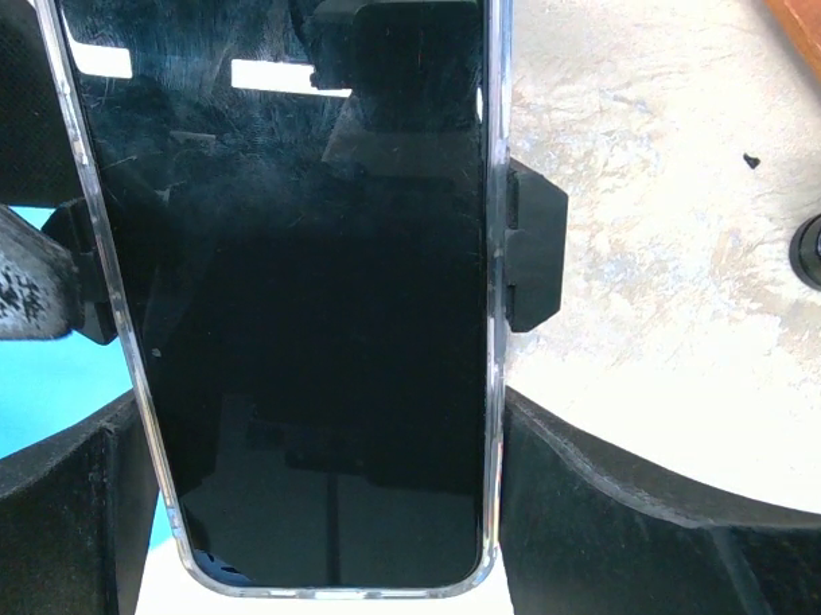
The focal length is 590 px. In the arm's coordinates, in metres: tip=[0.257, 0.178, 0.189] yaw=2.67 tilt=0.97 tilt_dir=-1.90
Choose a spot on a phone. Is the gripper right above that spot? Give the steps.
Phone: at (286, 128)
Spot straight below the gripper: (325, 392)
Gap right in the image ≈ 0.007 m (measured in the arm's xy plane; from this camera angle, the point appears left of the landing spot)
Gap up in the image ≈ 0.046 m
Image right, in the arm's axes = (cos(yaw), sin(yaw)) = (cos(2.67), sin(2.67)) = (-0.891, 0.454)
Image up, in the arm's axes = (-sin(yaw), cos(yaw)) = (-0.454, -0.891)
Move = gap right × image right + gap up × image up = 0.007 × (-0.891, 0.454) + 0.046 × (-0.454, -0.891) = (-0.027, -0.038) m
New position = tip + move = (0.257, 0.178) + (-0.027, -0.038) = (0.230, 0.140) m
Distance to move = √((-0.027)² + (-0.038)²) = 0.047 m
Lined up (within 0.02 m)? 0.047 ≥ 0.02, so no
